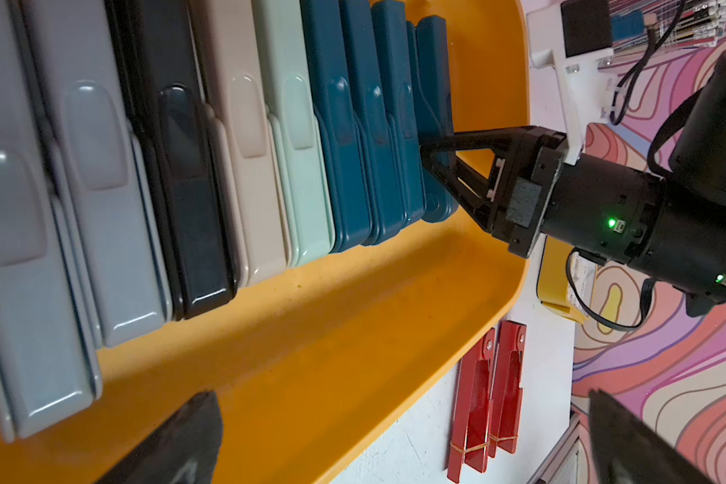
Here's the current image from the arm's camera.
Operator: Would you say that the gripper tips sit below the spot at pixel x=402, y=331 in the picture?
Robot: yes
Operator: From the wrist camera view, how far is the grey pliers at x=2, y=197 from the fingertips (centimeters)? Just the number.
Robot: 13.2
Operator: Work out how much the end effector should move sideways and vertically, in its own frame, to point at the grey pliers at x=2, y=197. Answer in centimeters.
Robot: left: 12.0, then up: 3.7
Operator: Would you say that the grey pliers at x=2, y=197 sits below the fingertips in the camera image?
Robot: no
